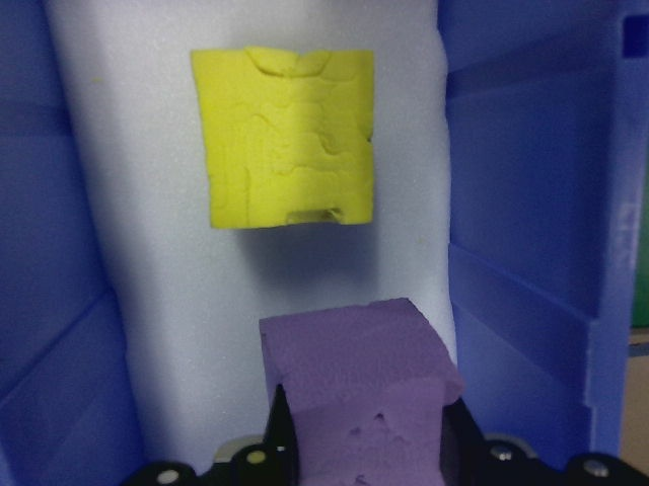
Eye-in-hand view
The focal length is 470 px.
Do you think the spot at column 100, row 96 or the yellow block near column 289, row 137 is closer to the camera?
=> the yellow block near column 289, row 137
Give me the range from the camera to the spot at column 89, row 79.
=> roughly 19.9 centimeters
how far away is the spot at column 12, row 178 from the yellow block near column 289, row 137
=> roughly 9.3 centimeters
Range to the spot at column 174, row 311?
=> roughly 22.9 centimeters
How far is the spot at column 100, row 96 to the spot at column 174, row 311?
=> roughly 10.3 centimeters
